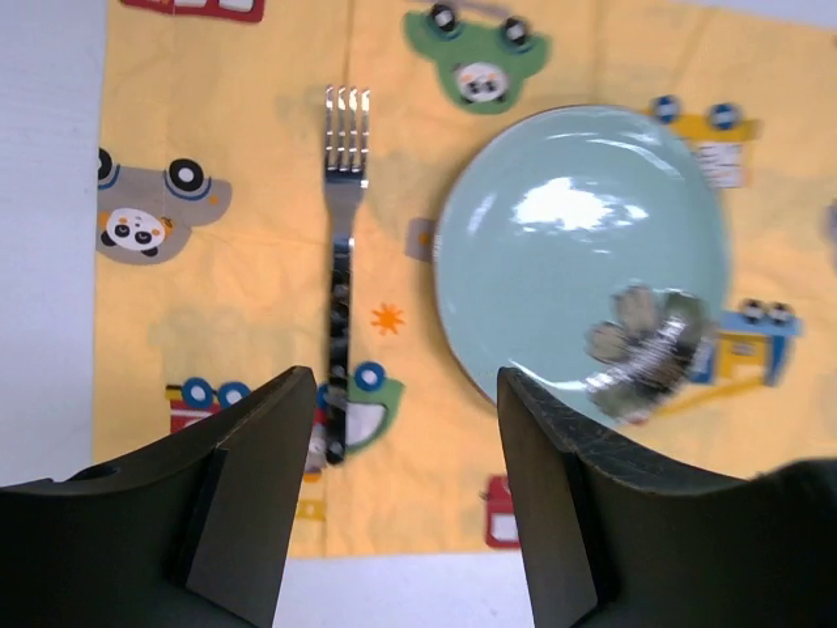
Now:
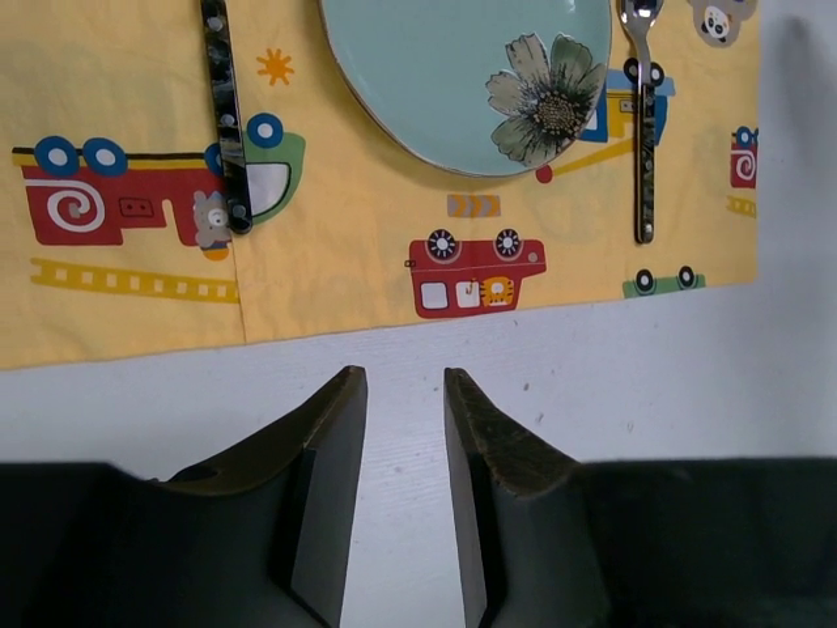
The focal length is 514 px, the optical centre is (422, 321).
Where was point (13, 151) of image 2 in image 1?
[167, 387]
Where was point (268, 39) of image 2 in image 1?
[385, 295]
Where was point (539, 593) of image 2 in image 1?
on the gripper
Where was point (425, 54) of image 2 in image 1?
[530, 307]
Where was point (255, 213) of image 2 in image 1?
[350, 445]
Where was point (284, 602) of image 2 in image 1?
on the gripper
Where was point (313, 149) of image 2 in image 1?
[410, 394]
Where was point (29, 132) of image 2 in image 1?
[181, 374]
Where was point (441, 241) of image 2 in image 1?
hidden
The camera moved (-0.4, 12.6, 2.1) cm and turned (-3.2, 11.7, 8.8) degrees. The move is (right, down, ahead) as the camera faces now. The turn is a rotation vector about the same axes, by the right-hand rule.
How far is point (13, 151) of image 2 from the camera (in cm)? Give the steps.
Match in image 1: (167, 387)
Lens distortion: small
With the camera's turn undone = (167, 387) rotated by (3.2, -11.7, -8.8) degrees = (36, 417)
Shift in y = 417 - 151 = 266 px
Pixels from centre = 417 - 321 = 96 px
Depth = (focal length * move down - pixels from centre * move ahead) / shift = (514 * 12.6 - 96 * 2.1) / 266 = (6476.4 - 201.6) / 266 = 6274.8 / 266 = 23.6 cm
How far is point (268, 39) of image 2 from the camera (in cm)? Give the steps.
Match in image 1: (385, 295)
Lens distortion: small
With the camera's turn undone = (385, 295) rotated by (3.2, -11.7, -8.8) degrees = (270, 279)
Shift in y = 279 - 39 = 240 px
Pixels from centre = 279 - 321 = -42 px
Depth = (focal length * move down - pixels from centre * move ahead) / shift = (514 * 12.6 - (-42) * 2.1) / 240 = (6476.4 - (-88.2)) / 240 = 6564.6 / 240 = 27.4 cm
